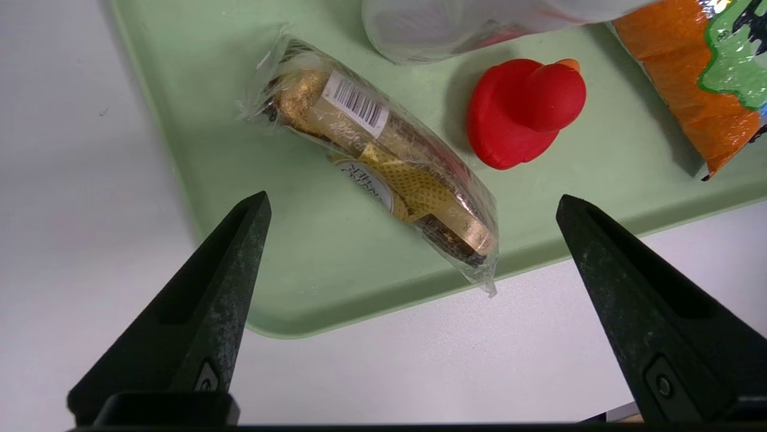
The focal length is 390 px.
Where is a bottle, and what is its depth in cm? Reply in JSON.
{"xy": [422, 30], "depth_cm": 11.9}
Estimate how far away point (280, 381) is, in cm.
20.6
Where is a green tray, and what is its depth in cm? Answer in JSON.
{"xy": [352, 267], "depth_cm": 19.5}
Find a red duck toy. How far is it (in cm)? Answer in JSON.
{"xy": [528, 98], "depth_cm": 15.6}
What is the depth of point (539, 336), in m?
0.238
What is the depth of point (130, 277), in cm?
17.5
